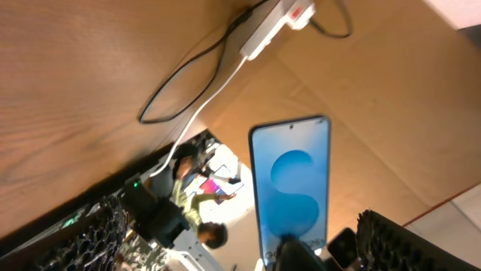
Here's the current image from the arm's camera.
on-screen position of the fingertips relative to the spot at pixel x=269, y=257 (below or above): Above
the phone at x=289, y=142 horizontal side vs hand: Right
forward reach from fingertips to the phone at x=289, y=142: 12.8 cm
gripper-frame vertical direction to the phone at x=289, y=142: Down
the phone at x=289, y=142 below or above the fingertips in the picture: Above
